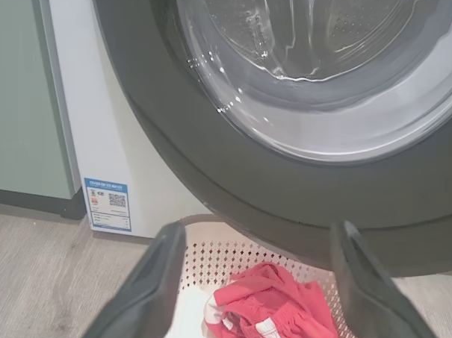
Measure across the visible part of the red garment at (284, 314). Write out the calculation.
Physical size: about 17.4 cm
Edge pixels: (206, 311), (331, 317)
Size in pixels = sqrt((331 - 206)^2 + (317 - 311)^2) = 125 px
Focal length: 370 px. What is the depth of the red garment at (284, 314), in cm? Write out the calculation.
Distance from the camera = focal length * physical size / size in pixels = 370 * 17.4 / 125 = 51.5 cm
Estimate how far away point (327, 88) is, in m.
0.494
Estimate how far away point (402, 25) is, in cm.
43.8
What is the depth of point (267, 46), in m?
0.470
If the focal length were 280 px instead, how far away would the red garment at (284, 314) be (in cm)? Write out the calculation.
Distance from the camera = focal length * physical size / size in pixels = 280 * 17.4 / 125 = 39.0 cm
